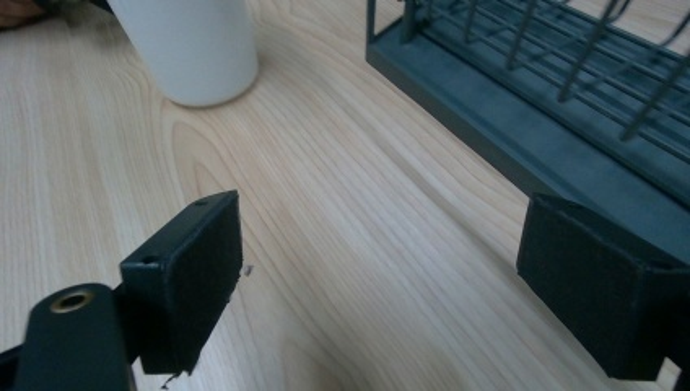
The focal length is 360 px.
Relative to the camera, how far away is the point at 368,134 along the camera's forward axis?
0.659 feet

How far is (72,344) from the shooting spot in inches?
2.02

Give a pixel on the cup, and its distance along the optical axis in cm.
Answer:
(189, 49), 18.8 cm

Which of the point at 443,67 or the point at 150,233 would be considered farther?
the point at 443,67

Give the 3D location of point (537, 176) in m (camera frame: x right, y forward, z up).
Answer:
(0.089, 0.162, 0.008)

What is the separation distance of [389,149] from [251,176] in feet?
0.248

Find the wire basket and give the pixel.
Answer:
[521, 98]

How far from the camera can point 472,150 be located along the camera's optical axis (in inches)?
7.53

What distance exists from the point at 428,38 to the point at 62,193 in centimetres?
22.4

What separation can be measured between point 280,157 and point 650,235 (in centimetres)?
16.8

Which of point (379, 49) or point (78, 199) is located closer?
point (78, 199)

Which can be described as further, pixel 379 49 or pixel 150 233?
pixel 379 49

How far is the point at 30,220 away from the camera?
173 mm

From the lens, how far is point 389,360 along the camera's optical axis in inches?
5.09

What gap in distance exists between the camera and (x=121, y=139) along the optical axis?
0.206 m

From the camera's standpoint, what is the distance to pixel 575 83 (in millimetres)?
177

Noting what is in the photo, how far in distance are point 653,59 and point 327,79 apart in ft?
0.566

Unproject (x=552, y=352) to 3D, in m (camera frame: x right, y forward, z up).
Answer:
(0.077, 0.129, -0.058)

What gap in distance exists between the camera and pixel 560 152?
164mm
